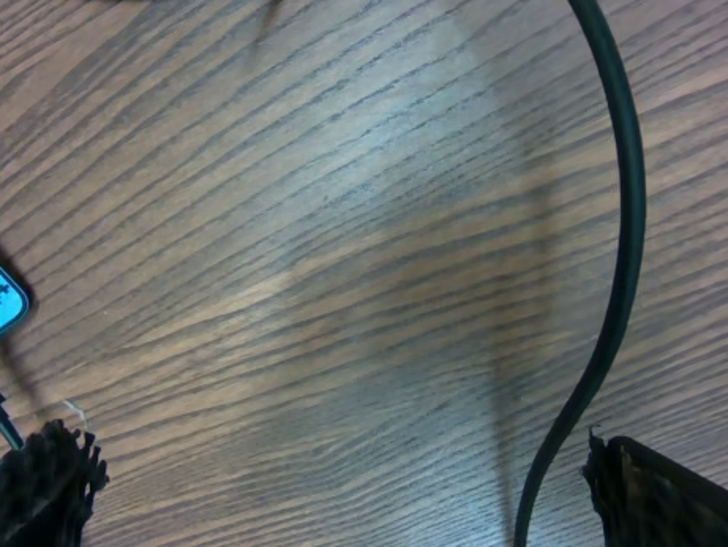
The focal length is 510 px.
The depth of the spot at pixel (695, 489) is 7.3 centimeters.
The estimated depth of the spot at pixel (553, 383) from the camera is 19.9 centimeters.
The Euclidean distance from the spot at pixel (518, 500) to the spot at pixel (411, 435) measures 5.0 centimeters.
